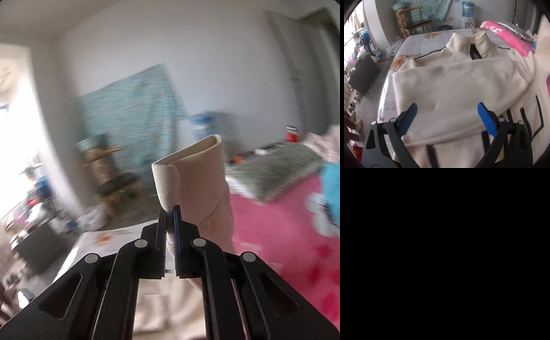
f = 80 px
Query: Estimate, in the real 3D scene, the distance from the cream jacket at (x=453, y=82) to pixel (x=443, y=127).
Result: I get 98 mm.
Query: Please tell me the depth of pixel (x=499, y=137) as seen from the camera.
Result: Looks like 43 mm.
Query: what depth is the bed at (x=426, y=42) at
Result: Estimated at 323 mm.
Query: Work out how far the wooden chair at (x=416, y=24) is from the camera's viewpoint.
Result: Roughly 875 mm.
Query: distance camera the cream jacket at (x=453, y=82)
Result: The camera is 178 mm from the cream jacket at (x=453, y=82).
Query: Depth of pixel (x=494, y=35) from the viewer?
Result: 353 mm or so.
